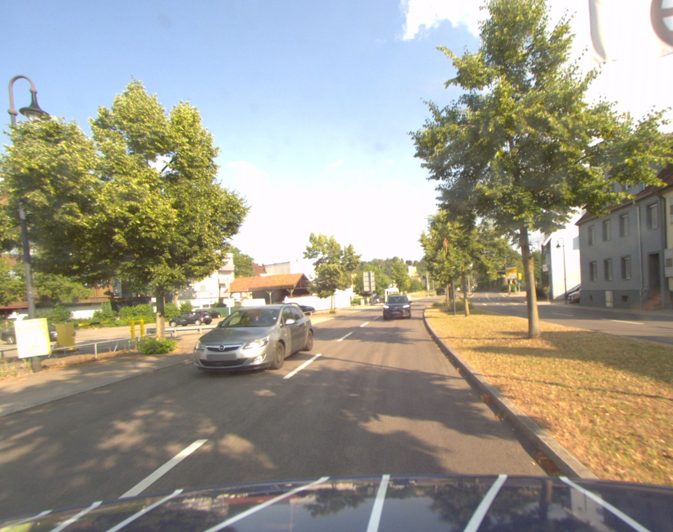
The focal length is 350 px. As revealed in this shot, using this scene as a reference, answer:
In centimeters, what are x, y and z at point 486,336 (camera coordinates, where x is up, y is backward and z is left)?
(-245, -1119, -527)

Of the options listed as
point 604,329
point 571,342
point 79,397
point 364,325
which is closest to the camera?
point 79,397

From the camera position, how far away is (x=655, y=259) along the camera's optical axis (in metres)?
18.8

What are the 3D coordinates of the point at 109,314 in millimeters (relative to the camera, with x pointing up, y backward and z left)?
(-6689, -50146, 29255)

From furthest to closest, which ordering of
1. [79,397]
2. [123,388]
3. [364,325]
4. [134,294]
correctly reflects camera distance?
[134,294]
[364,325]
[123,388]
[79,397]

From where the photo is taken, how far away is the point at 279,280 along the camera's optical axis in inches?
2417

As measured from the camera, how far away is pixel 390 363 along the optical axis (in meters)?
8.41

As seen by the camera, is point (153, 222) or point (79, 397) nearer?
point (79, 397)

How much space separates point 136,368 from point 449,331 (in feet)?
35.3

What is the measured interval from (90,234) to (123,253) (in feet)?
4.67

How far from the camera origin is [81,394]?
714 cm

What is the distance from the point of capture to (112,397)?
6.97 metres

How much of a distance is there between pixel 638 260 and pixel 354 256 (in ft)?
71.4

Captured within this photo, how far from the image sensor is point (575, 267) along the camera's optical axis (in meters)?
38.7

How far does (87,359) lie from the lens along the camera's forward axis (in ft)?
42.7

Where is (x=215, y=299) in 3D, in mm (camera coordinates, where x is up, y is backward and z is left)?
(-7228, -73898, 23630)

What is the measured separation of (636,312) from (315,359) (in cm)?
2021

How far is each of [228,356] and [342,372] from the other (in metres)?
2.36

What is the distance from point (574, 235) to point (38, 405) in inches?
1875

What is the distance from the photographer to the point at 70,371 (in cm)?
986

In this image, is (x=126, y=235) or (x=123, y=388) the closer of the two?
(x=123, y=388)

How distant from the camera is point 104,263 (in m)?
10.7
